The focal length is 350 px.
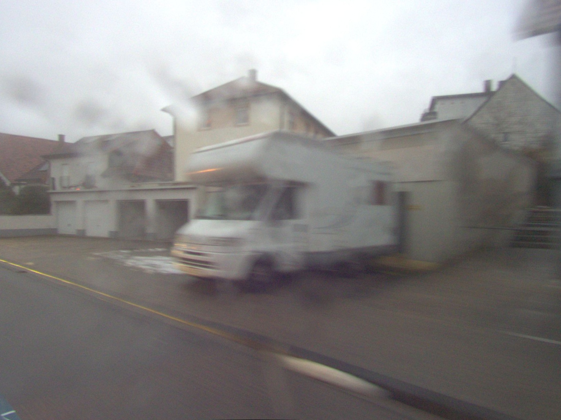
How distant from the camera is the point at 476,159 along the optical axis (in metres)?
9.93

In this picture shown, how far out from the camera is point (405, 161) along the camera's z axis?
10.2m

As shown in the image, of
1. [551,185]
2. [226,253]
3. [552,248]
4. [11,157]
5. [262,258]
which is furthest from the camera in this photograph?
[11,157]

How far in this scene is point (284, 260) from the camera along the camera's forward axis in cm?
646

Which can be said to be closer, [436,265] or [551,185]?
[436,265]

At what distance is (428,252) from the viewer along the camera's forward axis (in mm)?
9819

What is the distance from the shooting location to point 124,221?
19.6m

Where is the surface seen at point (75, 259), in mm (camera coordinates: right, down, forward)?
(-6642, 1576, 10902)

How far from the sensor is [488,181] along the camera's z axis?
10.7 meters

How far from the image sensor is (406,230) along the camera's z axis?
34.0 feet

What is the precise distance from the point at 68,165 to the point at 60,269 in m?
27.0

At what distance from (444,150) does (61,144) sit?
47.9 meters

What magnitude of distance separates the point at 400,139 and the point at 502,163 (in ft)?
13.0

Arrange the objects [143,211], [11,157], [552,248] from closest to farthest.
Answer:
[552,248]
[143,211]
[11,157]

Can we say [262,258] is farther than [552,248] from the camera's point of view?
No

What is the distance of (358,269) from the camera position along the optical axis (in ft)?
28.1

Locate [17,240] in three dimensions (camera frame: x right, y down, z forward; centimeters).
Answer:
(-1539, 176, 1945)

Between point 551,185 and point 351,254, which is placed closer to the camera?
point 351,254

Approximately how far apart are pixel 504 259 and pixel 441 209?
6.20 ft

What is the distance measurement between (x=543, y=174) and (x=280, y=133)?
13435 mm

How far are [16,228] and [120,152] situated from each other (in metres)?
12.8

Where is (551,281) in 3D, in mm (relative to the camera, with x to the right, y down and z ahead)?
(5057, 1297, 6913)

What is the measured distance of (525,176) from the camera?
13639 millimetres
